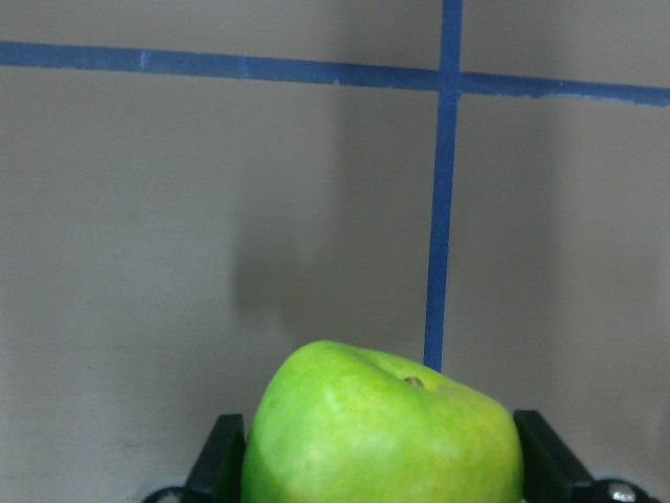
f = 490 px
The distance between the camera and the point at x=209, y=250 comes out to 23 cm.
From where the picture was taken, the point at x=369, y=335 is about 24 cm away.
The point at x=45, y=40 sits 20 cm from the camera.
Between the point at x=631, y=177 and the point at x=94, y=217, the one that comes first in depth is the point at x=94, y=217.
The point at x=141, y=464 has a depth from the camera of 23 cm.
